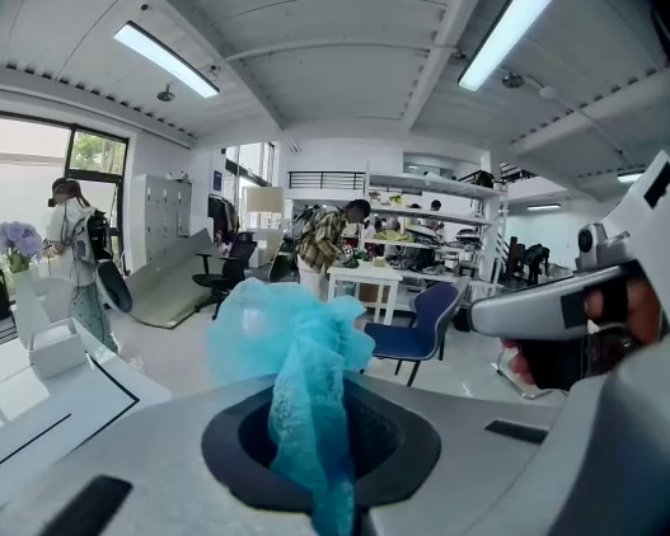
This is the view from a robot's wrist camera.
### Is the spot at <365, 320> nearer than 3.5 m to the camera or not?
Yes.

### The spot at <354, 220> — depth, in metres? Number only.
1.712

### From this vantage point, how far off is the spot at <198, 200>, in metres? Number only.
2.842

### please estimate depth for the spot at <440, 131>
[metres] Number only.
2.467

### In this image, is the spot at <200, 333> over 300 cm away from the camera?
No.

